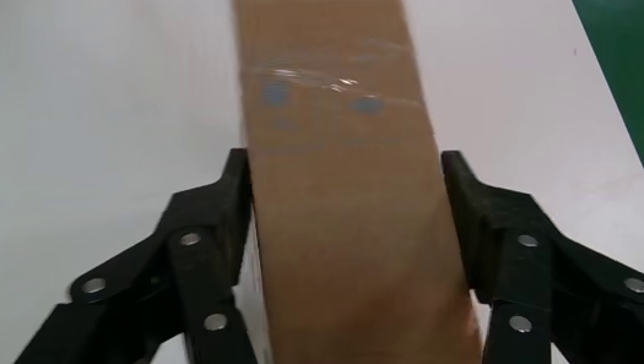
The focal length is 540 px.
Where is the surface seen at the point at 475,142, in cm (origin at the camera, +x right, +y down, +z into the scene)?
(11.8, -3.1, 41.2)

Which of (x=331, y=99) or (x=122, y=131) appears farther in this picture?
(x=122, y=131)

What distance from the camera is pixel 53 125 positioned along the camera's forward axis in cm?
39.2

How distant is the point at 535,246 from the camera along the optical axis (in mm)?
113

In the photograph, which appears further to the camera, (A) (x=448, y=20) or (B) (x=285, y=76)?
(A) (x=448, y=20)

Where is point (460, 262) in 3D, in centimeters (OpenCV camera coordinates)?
(3.6, 2.1, 14.0)

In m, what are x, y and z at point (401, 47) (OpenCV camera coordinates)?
(0.024, -0.041, 0.159)

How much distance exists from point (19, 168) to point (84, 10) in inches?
5.38

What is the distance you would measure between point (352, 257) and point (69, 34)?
1.213 feet

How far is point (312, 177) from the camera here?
144 mm

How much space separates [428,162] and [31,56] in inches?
14.72

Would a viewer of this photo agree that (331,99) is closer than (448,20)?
Yes

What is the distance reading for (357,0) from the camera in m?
0.163

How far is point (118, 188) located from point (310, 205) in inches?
11.07

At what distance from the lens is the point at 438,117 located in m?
0.416

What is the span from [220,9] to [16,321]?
27.3 cm

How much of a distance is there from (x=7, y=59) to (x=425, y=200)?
0.387 m

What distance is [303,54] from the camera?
15.6cm

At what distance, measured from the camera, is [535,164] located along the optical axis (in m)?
0.410

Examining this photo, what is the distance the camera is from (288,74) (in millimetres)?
153

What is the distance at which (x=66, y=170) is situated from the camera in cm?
38.4
